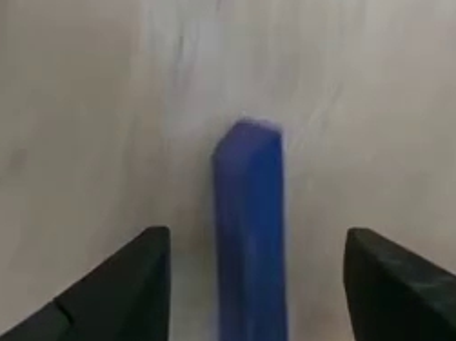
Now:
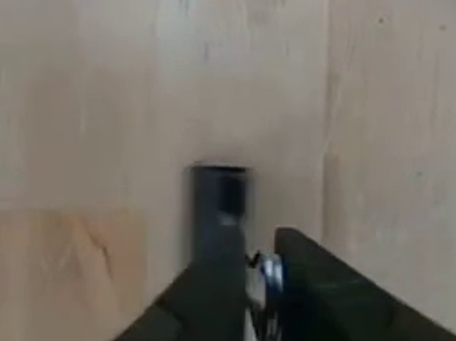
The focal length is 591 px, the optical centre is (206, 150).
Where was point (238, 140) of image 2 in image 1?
out of view
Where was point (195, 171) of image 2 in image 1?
out of view
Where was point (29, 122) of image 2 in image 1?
[391, 222]
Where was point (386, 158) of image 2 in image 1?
out of view
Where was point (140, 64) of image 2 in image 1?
out of view
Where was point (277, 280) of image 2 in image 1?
on the gripper
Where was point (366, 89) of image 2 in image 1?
out of view
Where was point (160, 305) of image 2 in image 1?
on the gripper
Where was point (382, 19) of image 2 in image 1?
out of view
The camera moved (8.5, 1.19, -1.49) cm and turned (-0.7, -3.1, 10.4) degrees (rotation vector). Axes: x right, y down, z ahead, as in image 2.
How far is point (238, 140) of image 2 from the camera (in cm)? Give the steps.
Same point in image 1: out of view, so can't triangulate
Estimated depth ≈ 14.0 cm
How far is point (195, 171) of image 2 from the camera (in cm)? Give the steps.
Same point in image 1: out of view, so can't triangulate
Estimated depth ≈ 13.6 cm
